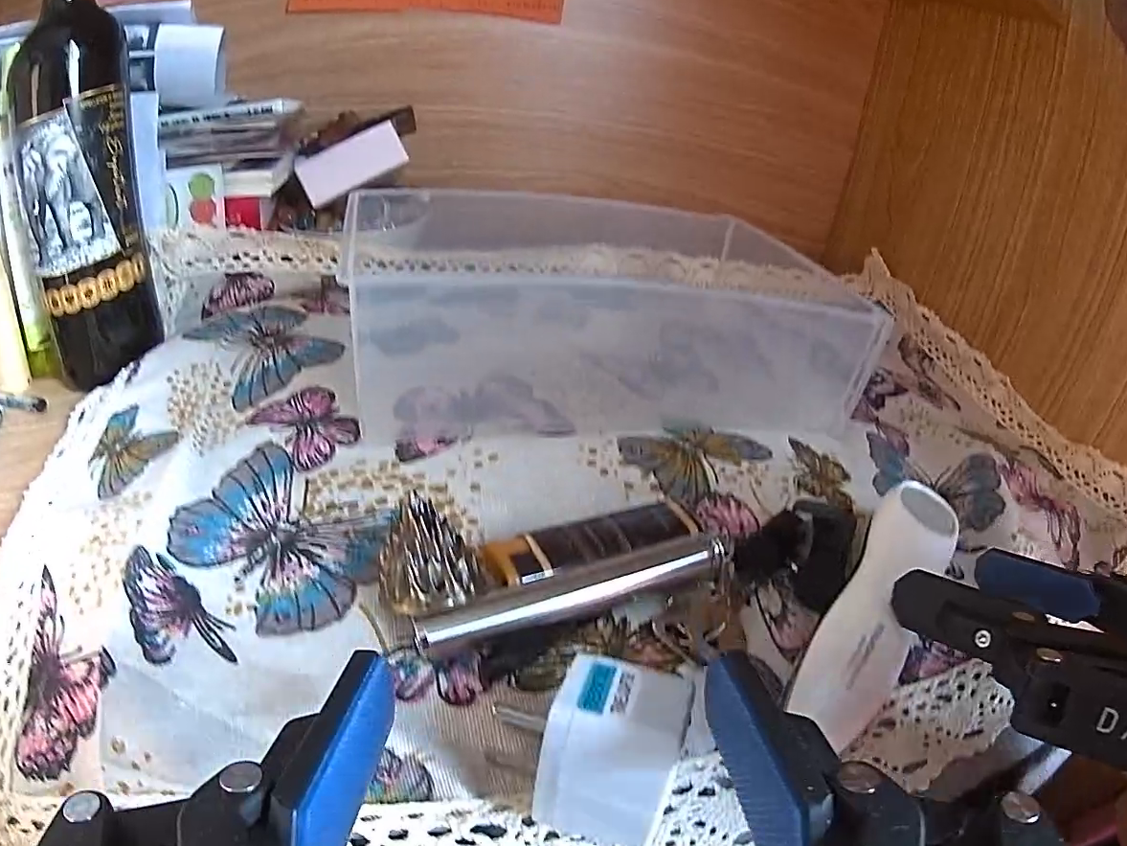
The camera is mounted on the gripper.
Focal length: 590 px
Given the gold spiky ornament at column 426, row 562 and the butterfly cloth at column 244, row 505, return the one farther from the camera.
The butterfly cloth
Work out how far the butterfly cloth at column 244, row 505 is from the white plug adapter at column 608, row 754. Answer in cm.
Around 15.5 cm
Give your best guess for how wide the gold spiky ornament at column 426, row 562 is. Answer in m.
Around 0.026 m
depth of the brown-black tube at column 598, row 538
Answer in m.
Around 0.195 m
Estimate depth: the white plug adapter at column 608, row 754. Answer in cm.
Around 11.2 cm
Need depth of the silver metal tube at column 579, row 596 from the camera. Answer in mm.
Around 169 mm
